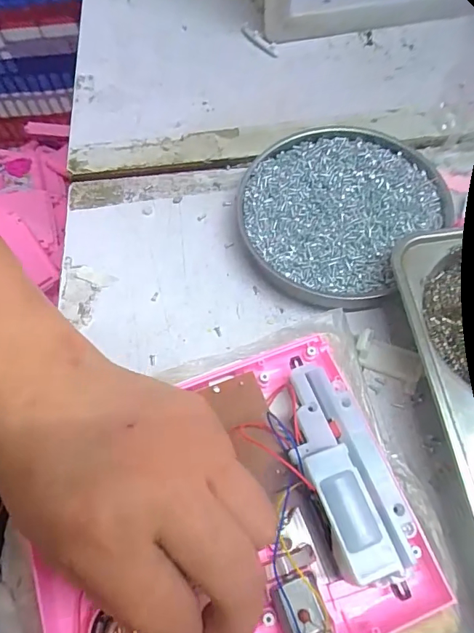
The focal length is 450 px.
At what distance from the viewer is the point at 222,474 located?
0.535ft

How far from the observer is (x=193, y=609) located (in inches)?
5.90

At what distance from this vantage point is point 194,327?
29.0 centimetres

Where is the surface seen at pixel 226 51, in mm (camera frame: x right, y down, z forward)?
(-9, -228, 390)

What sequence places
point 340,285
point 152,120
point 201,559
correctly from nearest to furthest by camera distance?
1. point 201,559
2. point 340,285
3. point 152,120

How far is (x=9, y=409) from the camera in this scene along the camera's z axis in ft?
0.557

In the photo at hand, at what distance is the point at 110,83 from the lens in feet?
1.247

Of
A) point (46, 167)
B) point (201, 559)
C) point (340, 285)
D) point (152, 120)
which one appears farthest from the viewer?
point (46, 167)

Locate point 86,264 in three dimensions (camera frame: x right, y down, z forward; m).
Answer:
(-0.104, -0.036, 0.315)

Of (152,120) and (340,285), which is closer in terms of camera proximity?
(340,285)

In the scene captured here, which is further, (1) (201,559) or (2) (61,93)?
(2) (61,93)

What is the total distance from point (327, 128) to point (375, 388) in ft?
0.612

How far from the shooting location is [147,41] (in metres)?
0.409

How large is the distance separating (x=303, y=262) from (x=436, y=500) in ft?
0.506

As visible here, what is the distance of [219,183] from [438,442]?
22.8cm

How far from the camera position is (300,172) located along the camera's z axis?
31.3 centimetres

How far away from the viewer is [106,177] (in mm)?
344

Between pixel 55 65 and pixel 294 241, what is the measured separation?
974 millimetres

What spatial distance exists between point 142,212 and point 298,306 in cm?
13.5

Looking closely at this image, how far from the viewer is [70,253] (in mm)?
318

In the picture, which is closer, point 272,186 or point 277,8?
point 272,186

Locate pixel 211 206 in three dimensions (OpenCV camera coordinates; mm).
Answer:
(-18, -81, 332)

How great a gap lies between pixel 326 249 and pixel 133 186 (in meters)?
0.154
